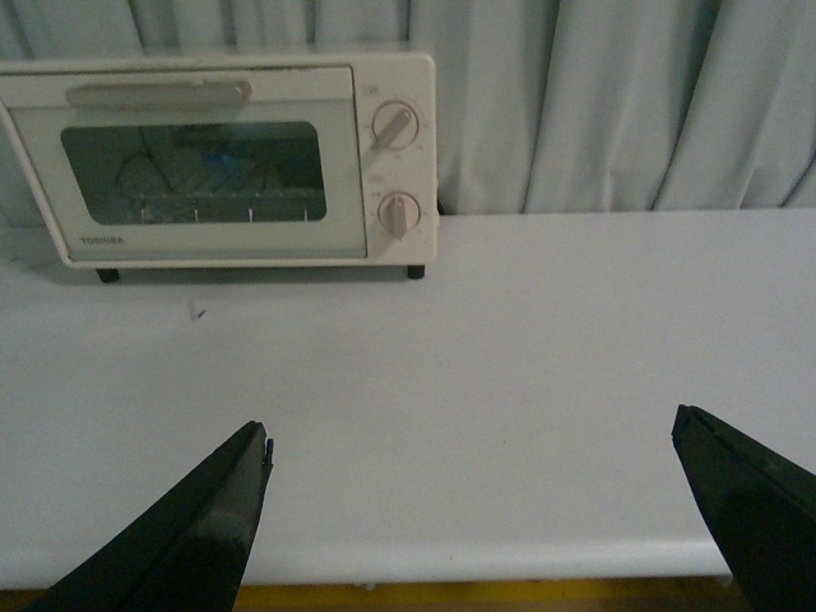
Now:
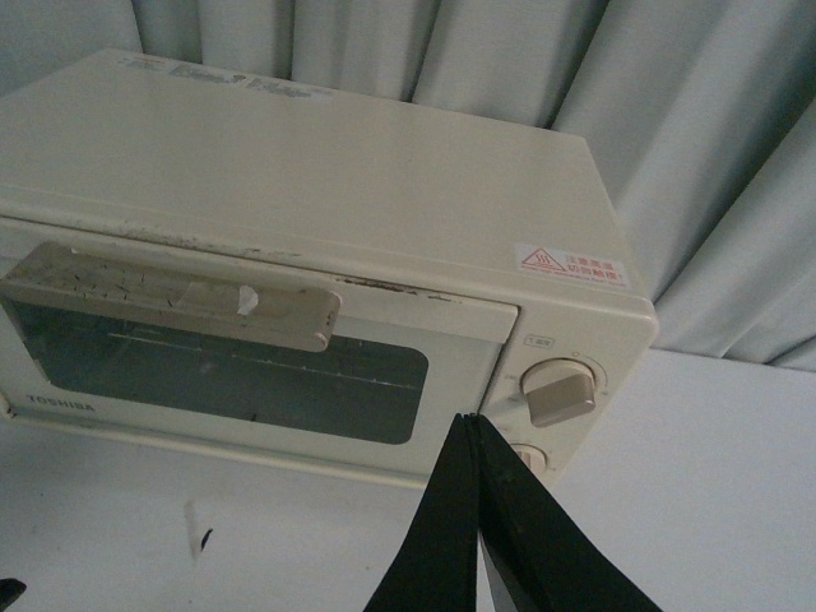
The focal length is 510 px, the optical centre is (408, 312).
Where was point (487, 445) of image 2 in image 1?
on the gripper
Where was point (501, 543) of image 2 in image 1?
on the gripper
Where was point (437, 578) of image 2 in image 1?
on the gripper
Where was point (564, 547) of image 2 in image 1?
on the gripper
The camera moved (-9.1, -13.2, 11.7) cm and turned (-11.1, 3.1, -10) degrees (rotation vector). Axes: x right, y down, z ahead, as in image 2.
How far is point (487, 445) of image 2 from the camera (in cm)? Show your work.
Match in image 1: it moves with the camera, so can't triangulate
Estimated depth: about 8.6 cm
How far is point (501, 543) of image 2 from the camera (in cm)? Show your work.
Match in image 1: it moves with the camera, so can't triangulate
Estimated depth: about 7.4 cm
